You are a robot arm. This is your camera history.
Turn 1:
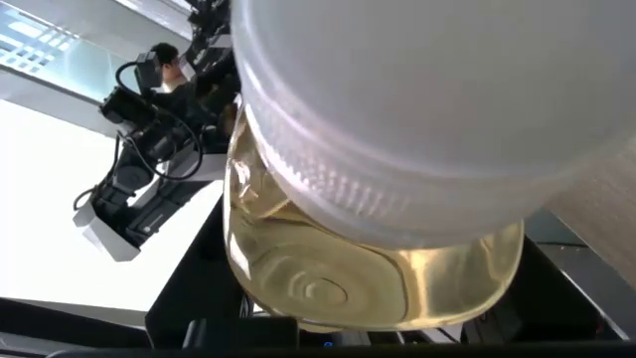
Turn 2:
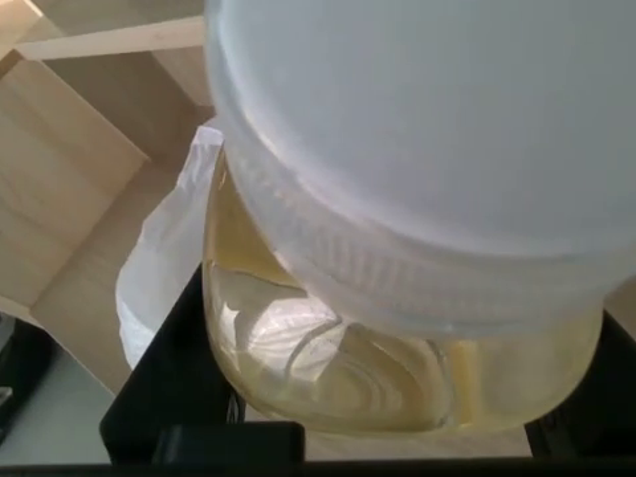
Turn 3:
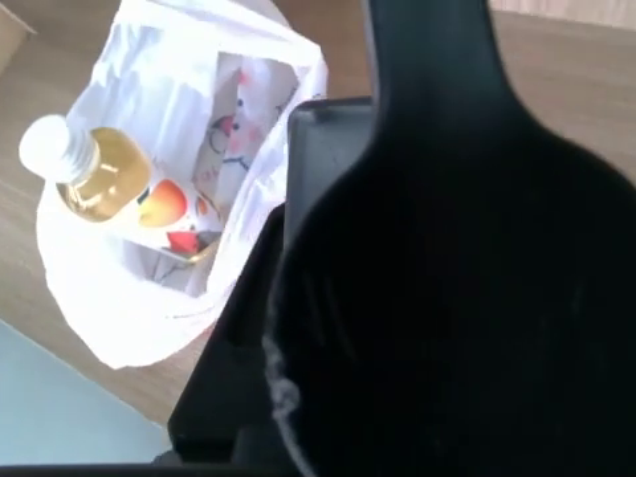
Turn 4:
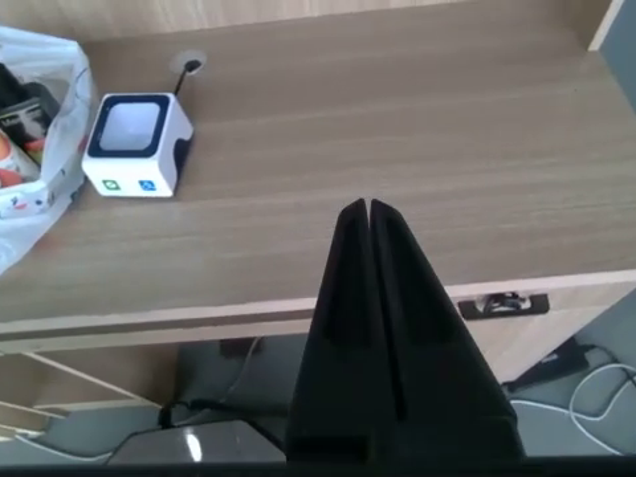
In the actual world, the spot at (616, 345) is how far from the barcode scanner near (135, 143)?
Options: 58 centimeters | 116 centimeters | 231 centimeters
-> 116 centimeters
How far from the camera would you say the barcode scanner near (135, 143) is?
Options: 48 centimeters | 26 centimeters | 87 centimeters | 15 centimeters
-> 48 centimeters
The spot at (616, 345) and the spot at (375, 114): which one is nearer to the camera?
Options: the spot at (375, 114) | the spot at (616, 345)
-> the spot at (375, 114)
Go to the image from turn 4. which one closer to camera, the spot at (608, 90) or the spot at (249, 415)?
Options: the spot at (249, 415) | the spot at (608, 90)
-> the spot at (608, 90)
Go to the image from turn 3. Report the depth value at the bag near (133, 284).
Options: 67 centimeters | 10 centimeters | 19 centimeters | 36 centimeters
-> 36 centimeters
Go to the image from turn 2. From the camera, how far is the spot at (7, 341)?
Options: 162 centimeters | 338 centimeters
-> 162 centimeters
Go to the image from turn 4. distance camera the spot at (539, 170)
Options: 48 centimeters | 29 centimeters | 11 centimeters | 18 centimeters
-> 48 centimeters
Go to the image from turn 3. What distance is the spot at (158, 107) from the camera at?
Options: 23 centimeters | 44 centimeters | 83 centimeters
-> 44 centimeters
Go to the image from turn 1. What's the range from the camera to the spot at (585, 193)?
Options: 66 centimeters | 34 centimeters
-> 34 centimeters
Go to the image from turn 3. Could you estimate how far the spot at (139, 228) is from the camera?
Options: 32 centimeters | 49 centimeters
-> 32 centimeters
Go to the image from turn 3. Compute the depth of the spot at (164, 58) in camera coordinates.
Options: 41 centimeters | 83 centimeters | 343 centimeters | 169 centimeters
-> 41 centimeters
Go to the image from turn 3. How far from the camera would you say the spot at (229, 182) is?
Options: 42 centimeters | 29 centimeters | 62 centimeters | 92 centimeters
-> 42 centimeters
